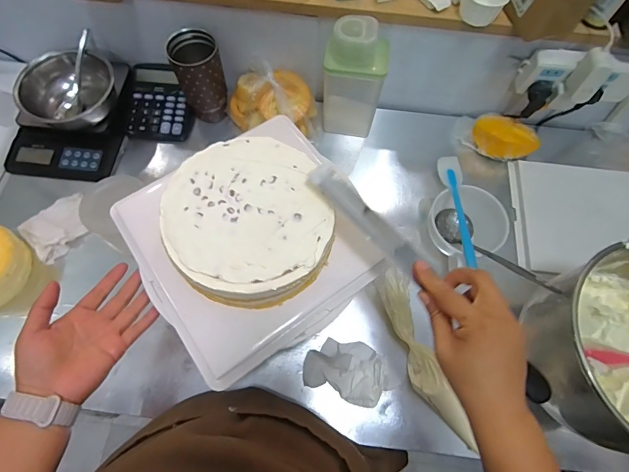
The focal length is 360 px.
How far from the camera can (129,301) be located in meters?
0.45

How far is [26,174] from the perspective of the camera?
66.6 centimetres

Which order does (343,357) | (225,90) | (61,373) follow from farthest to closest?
(225,90) > (343,357) > (61,373)

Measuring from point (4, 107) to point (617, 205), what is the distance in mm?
1108

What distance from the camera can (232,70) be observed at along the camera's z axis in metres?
0.68

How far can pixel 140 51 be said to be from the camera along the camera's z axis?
0.69 meters

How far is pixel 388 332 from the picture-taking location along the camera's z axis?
0.57 meters

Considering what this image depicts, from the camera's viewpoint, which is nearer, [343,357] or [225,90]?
[343,357]

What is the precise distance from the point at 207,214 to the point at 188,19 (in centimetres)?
42.4

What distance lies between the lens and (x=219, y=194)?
1.321 feet

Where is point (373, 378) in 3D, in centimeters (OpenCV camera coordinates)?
(8.2, 19.9, 50.7)

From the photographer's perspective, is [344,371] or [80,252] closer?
[344,371]

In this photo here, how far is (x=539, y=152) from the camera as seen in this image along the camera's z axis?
2.793ft

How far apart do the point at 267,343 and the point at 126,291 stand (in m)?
0.19

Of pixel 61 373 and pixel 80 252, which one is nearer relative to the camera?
pixel 61 373

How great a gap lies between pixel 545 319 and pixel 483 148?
1.136 ft

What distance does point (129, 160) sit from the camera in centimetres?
68.0

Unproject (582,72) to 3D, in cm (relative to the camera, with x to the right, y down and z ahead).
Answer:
(41.4, -25.2, 56.2)

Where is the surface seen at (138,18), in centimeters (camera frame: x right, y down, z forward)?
(-30.1, -37.2, 62.3)

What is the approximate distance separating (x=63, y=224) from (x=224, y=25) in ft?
1.41

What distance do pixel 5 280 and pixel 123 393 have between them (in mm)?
246

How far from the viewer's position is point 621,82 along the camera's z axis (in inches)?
23.39

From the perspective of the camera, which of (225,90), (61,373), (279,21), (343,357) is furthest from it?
(225,90)
